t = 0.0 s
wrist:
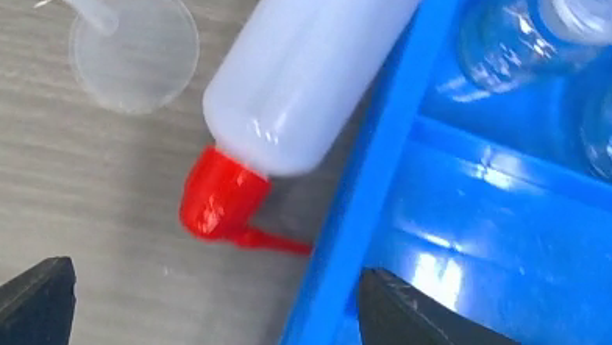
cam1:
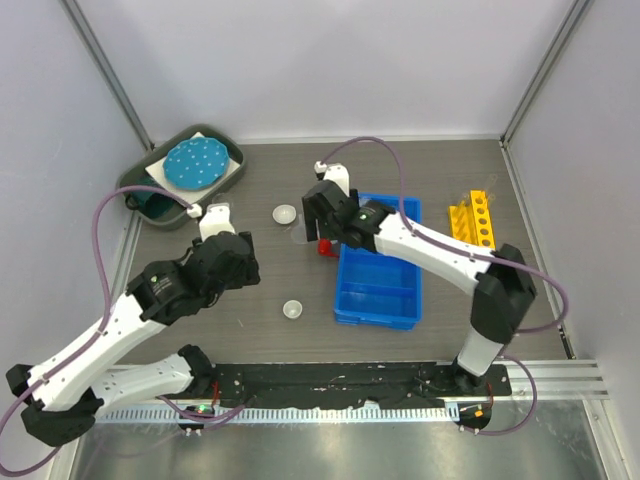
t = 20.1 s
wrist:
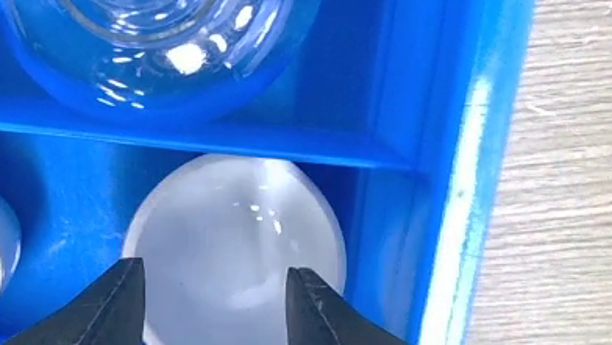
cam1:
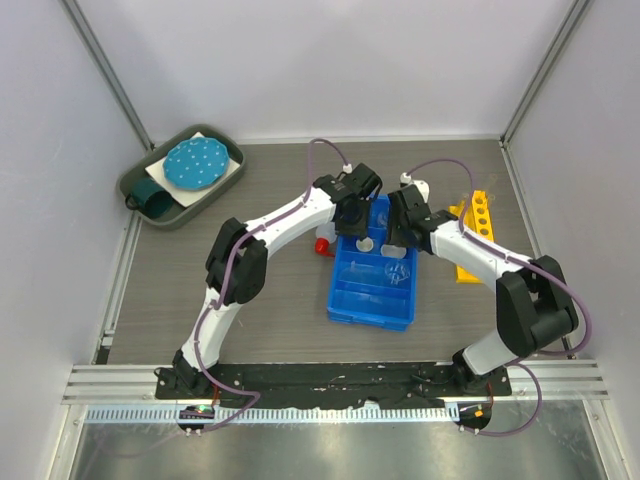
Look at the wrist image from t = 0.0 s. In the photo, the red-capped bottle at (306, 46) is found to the right of the gripper.
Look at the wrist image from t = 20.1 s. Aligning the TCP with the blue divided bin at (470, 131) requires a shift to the right.
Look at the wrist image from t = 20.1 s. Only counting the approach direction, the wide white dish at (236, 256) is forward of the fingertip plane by 2.3 cm.
